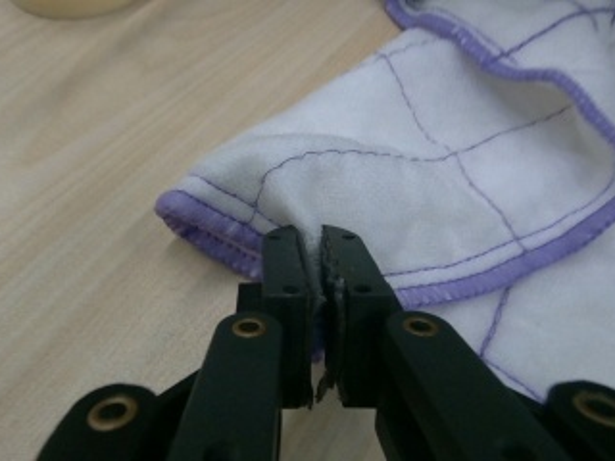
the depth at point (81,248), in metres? 0.118 metres.
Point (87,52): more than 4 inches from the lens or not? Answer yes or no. Yes.
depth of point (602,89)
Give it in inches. 5.9 inches.
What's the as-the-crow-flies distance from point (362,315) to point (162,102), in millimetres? 115 millimetres.
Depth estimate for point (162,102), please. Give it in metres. 0.149 metres.
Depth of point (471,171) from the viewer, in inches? 5.2 inches.
